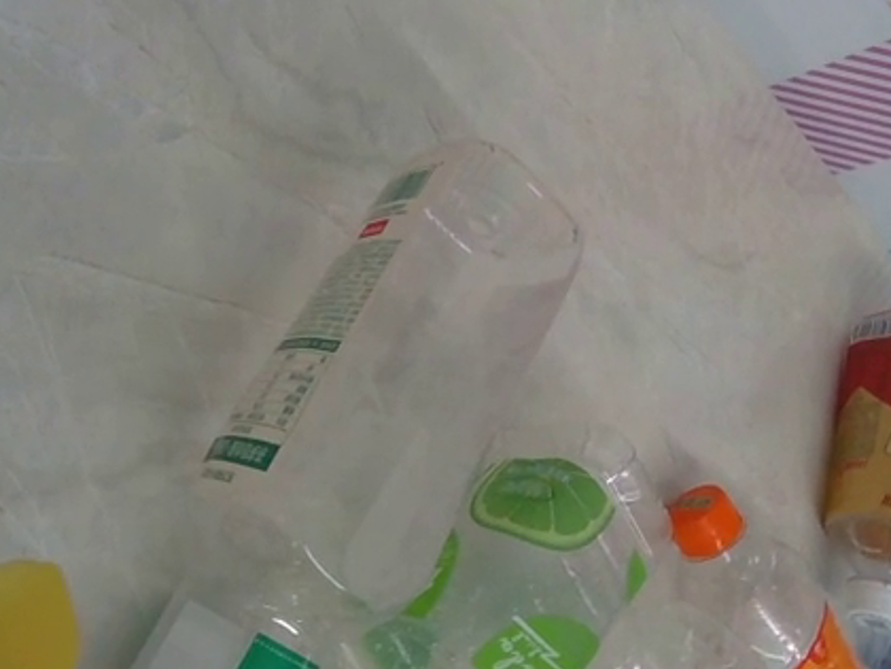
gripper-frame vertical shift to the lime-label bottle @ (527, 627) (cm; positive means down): 11.8
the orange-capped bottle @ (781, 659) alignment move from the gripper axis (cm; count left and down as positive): -12.4, 21.6
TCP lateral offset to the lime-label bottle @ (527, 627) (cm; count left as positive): -1.2
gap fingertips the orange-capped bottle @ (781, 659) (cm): 30.3
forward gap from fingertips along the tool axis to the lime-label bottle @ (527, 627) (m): 0.102
